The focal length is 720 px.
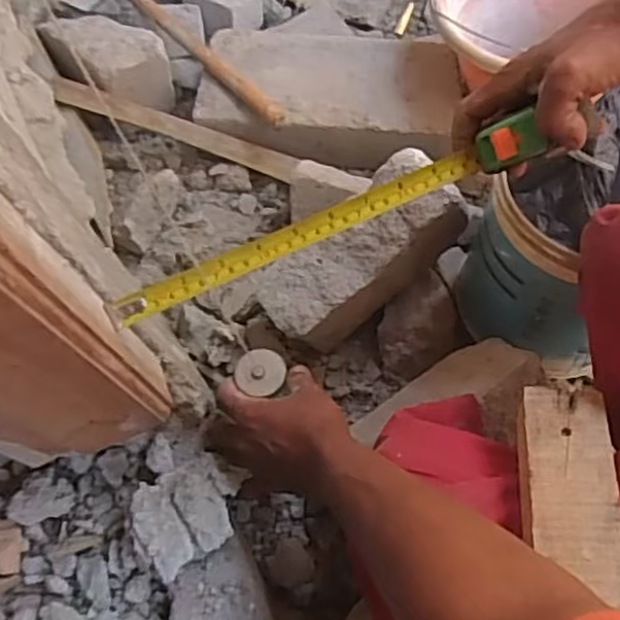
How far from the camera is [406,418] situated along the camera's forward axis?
0.538 m

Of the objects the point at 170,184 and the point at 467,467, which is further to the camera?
the point at 170,184

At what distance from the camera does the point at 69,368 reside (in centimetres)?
41.4

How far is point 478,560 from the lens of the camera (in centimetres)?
32.5

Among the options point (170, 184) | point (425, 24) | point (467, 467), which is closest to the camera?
point (467, 467)

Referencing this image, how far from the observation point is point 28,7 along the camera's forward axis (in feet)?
3.009

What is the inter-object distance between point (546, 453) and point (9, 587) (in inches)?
17.93

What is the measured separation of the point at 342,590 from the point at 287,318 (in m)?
0.246

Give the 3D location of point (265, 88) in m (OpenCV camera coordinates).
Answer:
(-0.043, -0.240, 0.790)

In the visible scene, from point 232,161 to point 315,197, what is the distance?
135 millimetres

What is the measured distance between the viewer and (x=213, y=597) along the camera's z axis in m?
0.570

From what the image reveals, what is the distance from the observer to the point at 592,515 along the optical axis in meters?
0.396

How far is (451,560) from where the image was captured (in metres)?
0.327

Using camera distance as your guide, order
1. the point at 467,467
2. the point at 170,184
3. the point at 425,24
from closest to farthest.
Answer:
the point at 467,467 → the point at 170,184 → the point at 425,24

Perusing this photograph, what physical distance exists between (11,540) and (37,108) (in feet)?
1.301

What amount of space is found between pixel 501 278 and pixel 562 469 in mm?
216

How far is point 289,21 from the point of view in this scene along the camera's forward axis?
897 millimetres

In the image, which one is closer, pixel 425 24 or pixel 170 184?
pixel 170 184

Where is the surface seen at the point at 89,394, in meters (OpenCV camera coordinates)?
(-0.128, 0.051, 0.453)

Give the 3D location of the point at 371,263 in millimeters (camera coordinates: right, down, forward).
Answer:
(57, -40, 621)

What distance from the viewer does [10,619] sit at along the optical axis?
0.608 metres

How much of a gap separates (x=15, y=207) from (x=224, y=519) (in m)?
0.309
